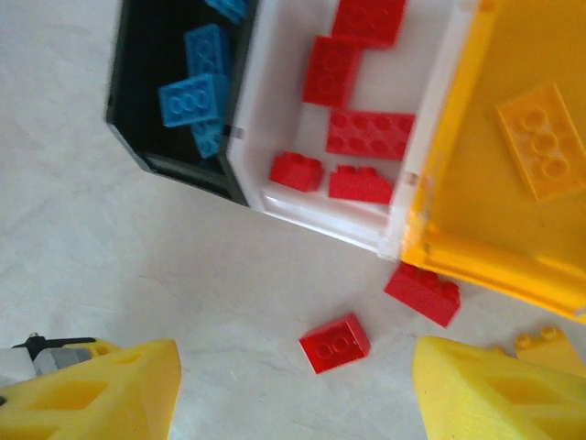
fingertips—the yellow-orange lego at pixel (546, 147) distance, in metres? approx 0.212 metres
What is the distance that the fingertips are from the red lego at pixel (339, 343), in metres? My estimate: 0.205 metres.
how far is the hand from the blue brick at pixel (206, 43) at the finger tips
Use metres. roughly 0.285 metres
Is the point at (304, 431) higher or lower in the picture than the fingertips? The point at (304, 431) is lower in the picture.
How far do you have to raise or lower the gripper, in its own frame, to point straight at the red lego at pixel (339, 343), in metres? The up/down move of the end effector in its own frame that lines it up with the red lego at pixel (339, 343) is 0.140 metres down.
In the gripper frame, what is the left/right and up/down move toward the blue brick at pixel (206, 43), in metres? It's 0.072 metres to the left and 0.074 metres up in the gripper's frame.
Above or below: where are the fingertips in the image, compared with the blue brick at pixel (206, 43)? The fingertips appear below the blue brick at pixel (206, 43) in the image.
